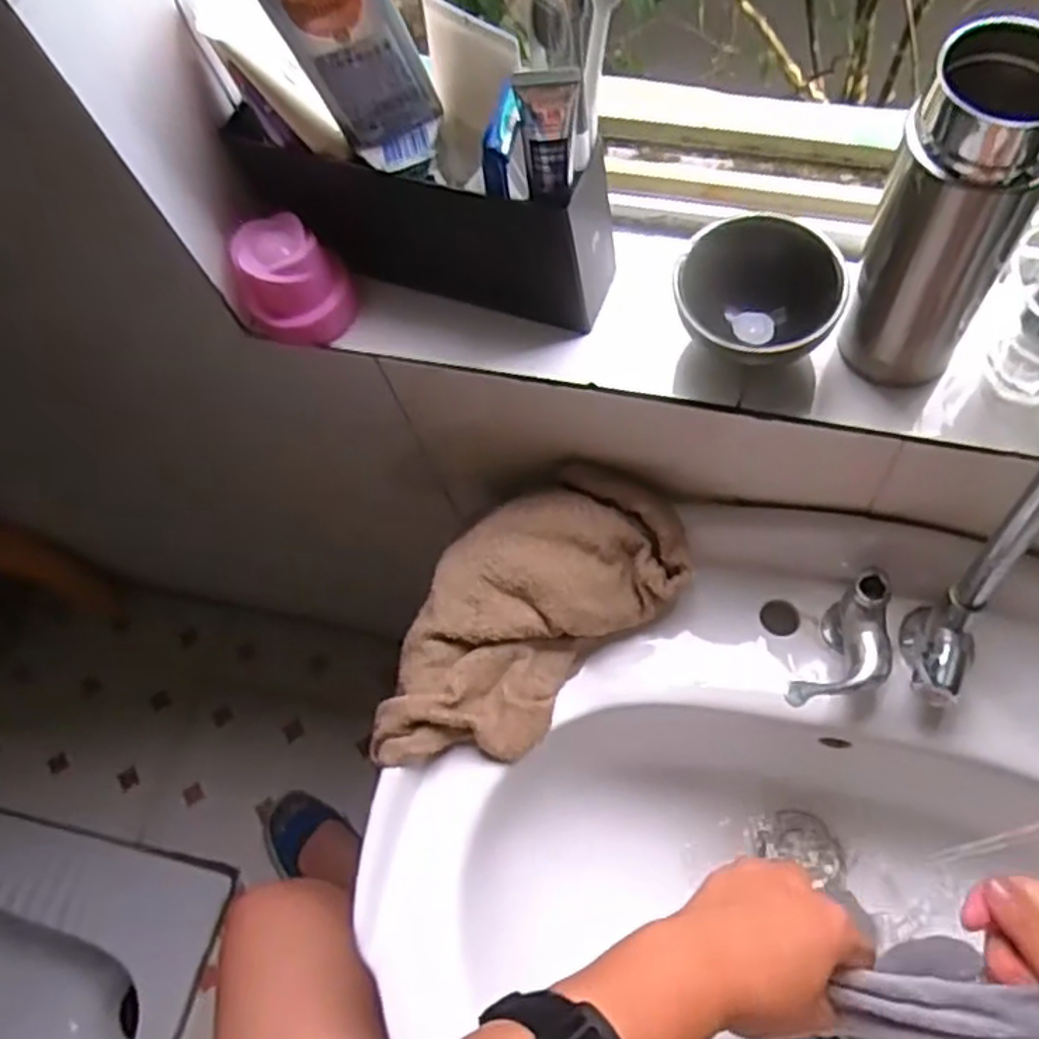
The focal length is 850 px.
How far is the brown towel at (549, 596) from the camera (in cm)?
54.1
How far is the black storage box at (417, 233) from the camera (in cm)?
46.4
